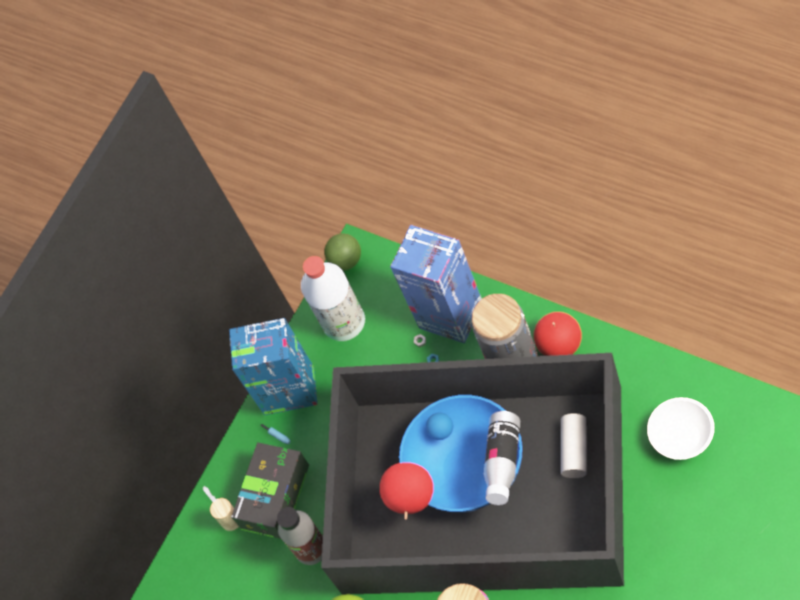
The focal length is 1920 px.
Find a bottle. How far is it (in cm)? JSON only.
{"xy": [331, 299], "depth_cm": 279.1}
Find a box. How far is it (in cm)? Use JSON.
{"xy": [269, 488], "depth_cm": 276.3}
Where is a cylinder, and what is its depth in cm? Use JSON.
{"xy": [223, 514], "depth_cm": 276.1}
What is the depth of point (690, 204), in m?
3.708
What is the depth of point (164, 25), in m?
4.170
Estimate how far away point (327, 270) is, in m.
2.778
